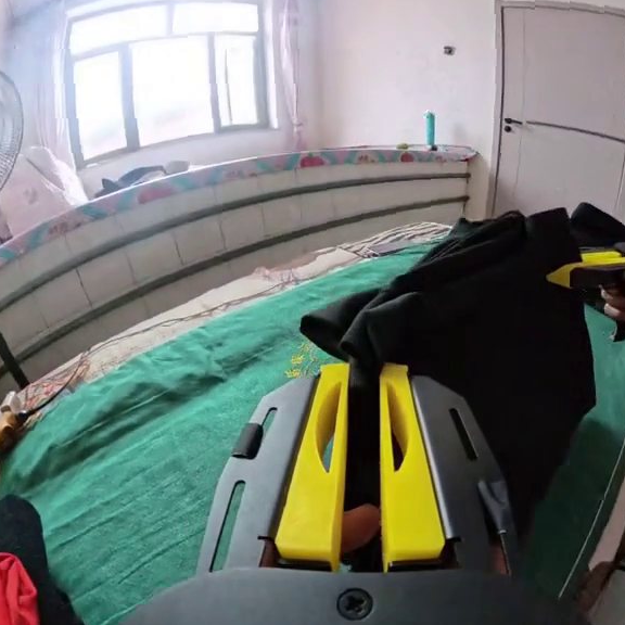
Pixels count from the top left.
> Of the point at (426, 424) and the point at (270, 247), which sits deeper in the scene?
The point at (270, 247)
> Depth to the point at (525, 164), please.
205.0 cm
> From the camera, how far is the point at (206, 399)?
54.5 cm
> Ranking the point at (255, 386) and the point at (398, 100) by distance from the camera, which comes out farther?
The point at (398, 100)
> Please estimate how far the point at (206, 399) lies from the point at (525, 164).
284.9 cm
